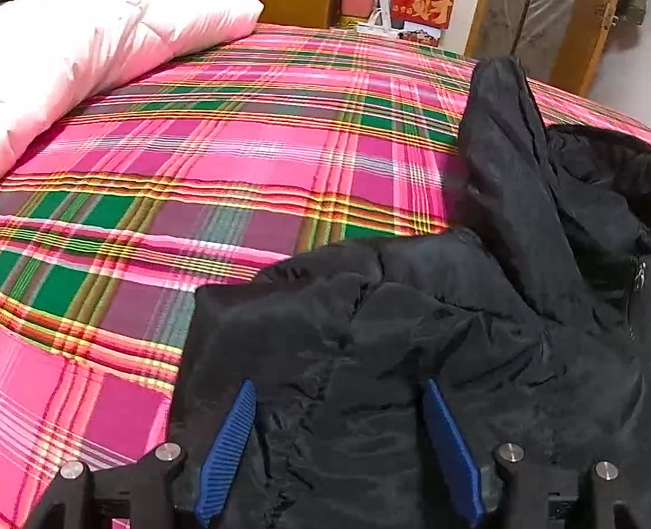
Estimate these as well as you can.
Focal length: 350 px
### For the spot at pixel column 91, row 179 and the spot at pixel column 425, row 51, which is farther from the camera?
the spot at pixel column 425, row 51

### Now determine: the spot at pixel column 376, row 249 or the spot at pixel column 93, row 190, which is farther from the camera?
the spot at pixel column 93, row 190

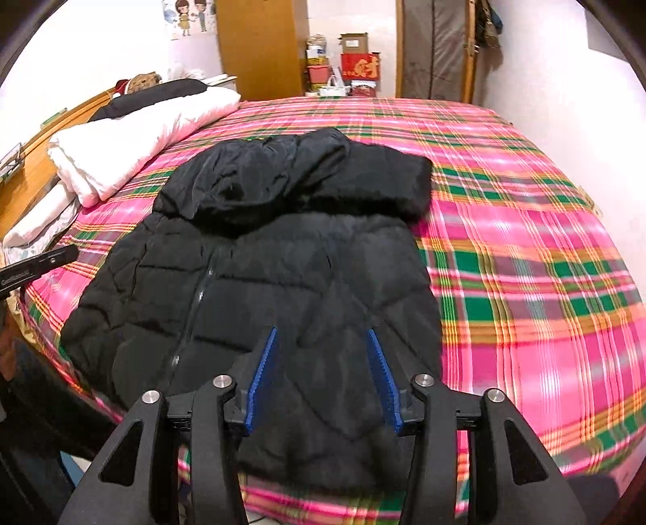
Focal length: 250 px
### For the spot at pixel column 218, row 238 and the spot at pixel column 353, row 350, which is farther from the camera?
the spot at pixel column 218, row 238

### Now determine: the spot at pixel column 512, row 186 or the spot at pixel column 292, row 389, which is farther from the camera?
the spot at pixel column 512, row 186

